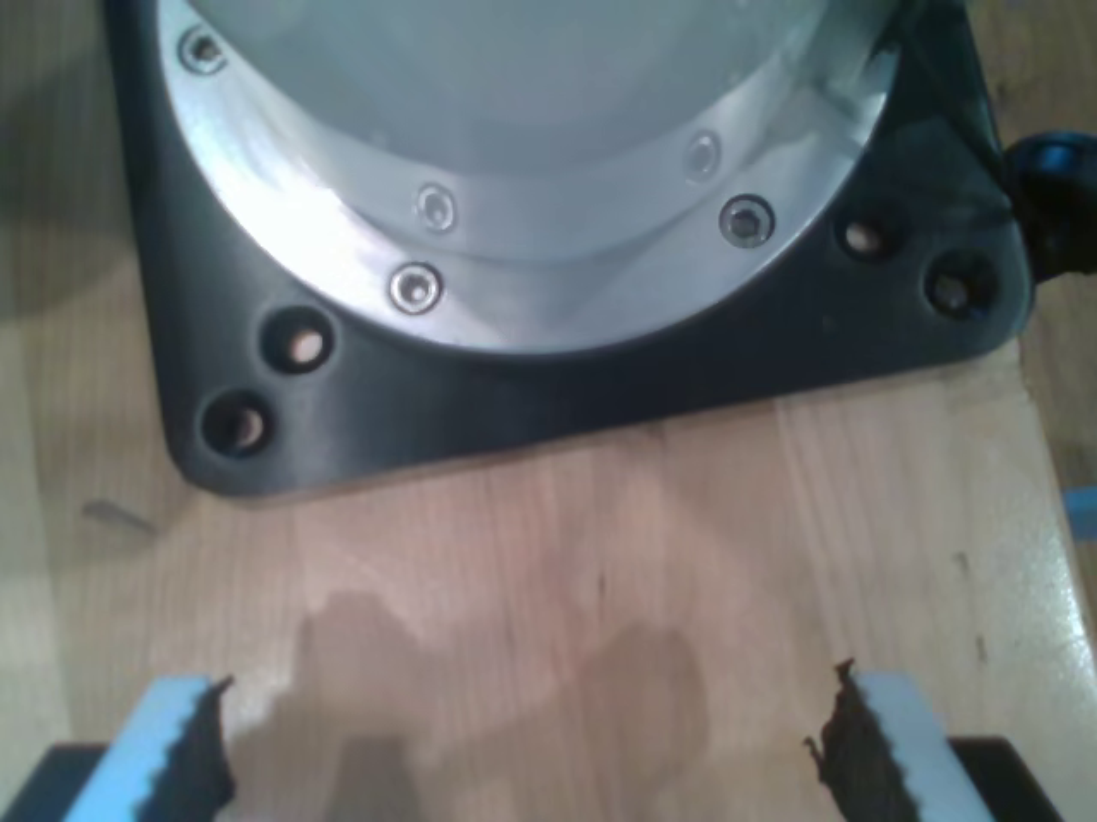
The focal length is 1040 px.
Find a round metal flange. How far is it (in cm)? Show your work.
Location: (569, 286)
Opposite edges: (199, 166), (819, 213)
Size in the image = √((819 − 199)² + (213 − 166)²) = 622 px
Physical size ≈ 9.7 cm
Distance from the camera = focal length × physical size / size in the image = 1040 × 9.7 / 622 = 16.2 cm
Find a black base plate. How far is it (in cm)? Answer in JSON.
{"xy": [832, 317], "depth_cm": 17.4}
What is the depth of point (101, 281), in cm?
18.6
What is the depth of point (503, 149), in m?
0.099
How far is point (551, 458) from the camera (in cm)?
17.9
